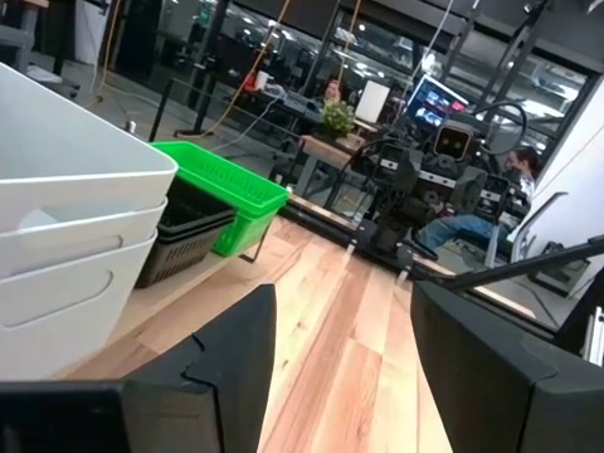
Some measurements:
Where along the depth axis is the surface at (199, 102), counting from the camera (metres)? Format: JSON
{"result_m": 4.31}

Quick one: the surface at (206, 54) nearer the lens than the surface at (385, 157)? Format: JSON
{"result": false}

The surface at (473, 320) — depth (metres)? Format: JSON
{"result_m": 0.08}

